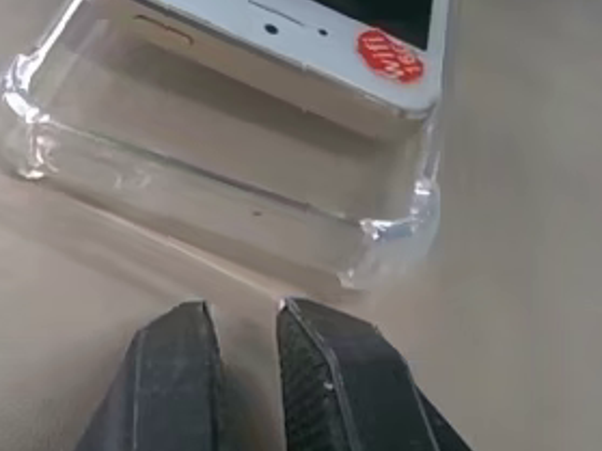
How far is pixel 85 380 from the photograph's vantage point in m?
0.102

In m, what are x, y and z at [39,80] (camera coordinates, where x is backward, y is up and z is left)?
(-0.125, 0.022, 0.039)

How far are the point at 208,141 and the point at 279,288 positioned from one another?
2.4 cm

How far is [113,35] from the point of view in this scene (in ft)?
0.403

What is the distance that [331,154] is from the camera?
0.128 metres

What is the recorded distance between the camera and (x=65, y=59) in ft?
0.406

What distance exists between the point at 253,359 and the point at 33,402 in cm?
3.2

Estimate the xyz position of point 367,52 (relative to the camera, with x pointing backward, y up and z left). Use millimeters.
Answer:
(-126, 24, -9)

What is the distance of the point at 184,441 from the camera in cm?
6.9

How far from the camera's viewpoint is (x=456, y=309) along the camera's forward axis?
0.440 ft

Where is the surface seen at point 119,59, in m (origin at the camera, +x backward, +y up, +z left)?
(-0.122, 0.024, 0.026)

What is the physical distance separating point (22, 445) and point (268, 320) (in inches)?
1.61

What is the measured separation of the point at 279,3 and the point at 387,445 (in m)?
0.074

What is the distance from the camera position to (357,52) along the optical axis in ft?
0.409

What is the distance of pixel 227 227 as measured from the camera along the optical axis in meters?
0.125

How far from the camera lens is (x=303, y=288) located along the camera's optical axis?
12.7 centimetres
